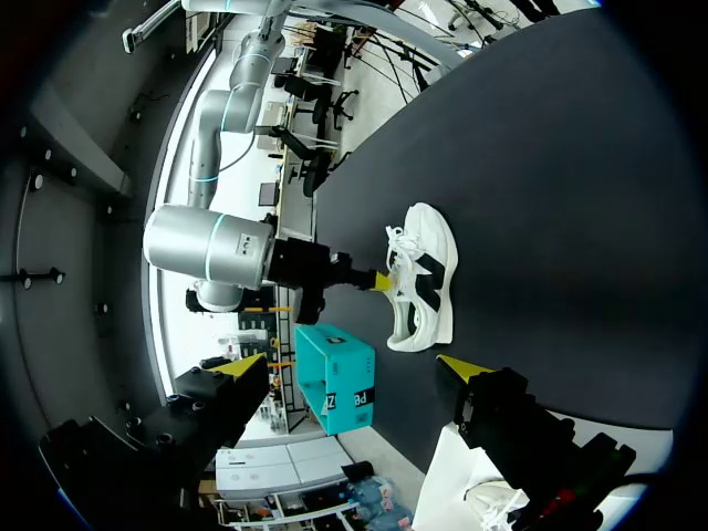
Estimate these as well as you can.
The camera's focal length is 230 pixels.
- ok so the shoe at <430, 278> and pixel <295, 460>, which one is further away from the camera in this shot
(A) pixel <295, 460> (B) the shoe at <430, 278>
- A
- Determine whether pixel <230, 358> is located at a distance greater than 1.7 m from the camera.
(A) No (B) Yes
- B
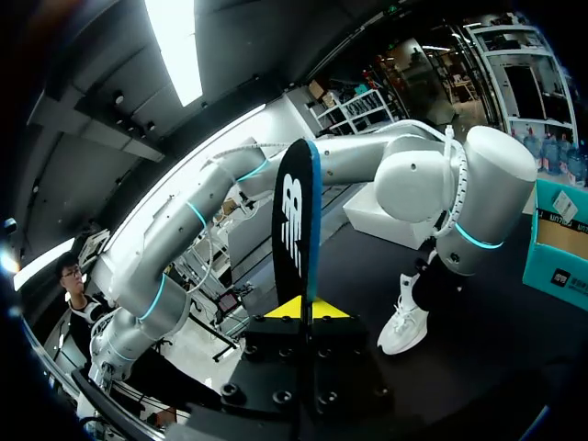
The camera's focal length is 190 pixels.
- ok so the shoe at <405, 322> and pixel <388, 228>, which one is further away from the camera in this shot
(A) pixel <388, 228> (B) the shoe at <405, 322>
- A
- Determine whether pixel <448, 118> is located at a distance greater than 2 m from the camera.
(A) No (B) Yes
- B
